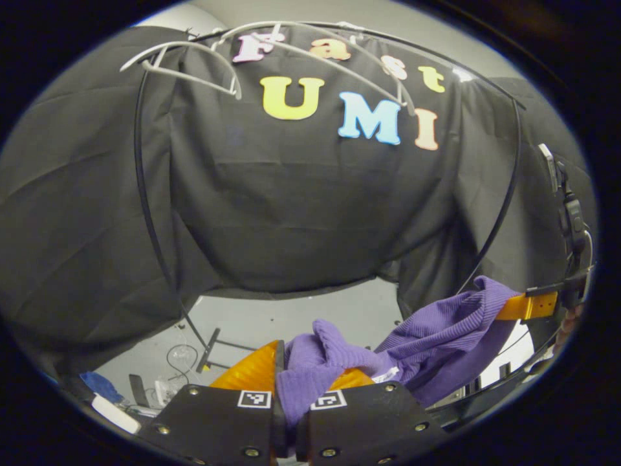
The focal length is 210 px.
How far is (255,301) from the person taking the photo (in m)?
1.26

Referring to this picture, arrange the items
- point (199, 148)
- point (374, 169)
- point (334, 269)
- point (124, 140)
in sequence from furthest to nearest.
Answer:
point (334, 269) → point (374, 169) → point (199, 148) → point (124, 140)

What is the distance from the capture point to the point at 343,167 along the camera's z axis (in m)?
1.05

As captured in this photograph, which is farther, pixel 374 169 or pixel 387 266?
pixel 387 266

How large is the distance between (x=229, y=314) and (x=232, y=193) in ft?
2.74

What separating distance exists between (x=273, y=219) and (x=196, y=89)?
3.145 ft

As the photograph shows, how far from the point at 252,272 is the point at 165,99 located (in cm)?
133.1

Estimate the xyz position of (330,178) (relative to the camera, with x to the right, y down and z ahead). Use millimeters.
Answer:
(110, -327, 1069)

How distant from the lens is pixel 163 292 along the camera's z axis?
0.94 metres

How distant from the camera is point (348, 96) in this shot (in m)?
0.86

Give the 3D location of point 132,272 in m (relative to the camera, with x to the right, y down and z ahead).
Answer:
(-0.880, 0.229, 0.732)

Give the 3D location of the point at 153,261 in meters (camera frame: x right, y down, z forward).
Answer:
(-0.832, 0.172, 0.863)

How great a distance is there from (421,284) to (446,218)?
53.3 centimetres

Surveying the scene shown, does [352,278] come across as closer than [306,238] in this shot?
No

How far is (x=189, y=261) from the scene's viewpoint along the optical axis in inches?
43.89

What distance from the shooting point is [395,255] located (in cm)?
141.5

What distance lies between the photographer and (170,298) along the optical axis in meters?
0.98

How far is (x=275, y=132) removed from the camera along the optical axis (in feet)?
3.06

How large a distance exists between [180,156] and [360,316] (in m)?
1.52

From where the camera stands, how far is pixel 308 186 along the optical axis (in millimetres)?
1073

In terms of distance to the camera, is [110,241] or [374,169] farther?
[374,169]

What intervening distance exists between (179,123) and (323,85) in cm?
80.7

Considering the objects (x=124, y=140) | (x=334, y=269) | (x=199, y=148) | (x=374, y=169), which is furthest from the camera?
(x=334, y=269)
